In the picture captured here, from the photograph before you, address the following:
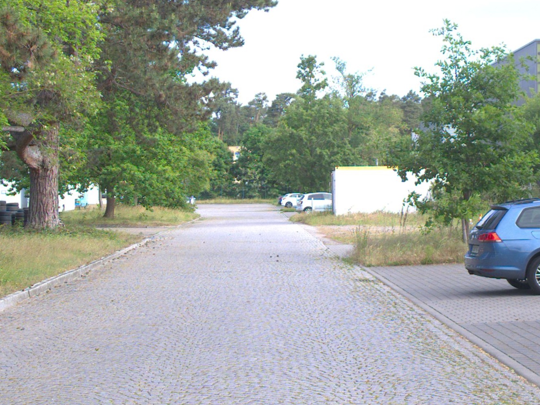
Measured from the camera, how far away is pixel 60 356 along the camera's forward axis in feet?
45.3

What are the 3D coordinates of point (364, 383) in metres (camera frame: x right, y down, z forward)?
(0.79, 1.49, 11.68)

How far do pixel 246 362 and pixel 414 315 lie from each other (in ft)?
20.9

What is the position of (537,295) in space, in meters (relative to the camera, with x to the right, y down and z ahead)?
(4.21, 1.44, 22.14)

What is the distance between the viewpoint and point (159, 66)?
3781 centimetres

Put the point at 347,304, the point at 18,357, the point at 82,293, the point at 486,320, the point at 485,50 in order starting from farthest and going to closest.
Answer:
the point at 485,50
the point at 82,293
the point at 347,304
the point at 486,320
the point at 18,357

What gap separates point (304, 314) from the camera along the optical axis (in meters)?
18.2

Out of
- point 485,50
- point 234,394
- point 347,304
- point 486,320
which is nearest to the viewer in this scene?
point 234,394

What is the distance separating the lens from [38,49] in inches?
805

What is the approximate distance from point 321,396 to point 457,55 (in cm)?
2289

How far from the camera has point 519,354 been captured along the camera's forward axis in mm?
14650

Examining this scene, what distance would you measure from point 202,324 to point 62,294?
7404 millimetres

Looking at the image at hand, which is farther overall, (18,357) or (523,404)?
(18,357)

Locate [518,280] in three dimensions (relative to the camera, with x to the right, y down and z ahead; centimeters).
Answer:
(385, 120, 2175)

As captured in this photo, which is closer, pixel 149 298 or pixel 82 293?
pixel 149 298

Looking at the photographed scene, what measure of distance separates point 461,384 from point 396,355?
214 cm

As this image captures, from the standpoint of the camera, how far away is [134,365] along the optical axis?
12821 millimetres

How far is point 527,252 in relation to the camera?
70.7 feet

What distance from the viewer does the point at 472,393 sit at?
37.0 feet

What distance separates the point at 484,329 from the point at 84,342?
16.7ft

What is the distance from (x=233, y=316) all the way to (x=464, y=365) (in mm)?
4907

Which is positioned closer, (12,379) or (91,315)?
(12,379)

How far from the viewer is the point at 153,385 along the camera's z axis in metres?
11.5
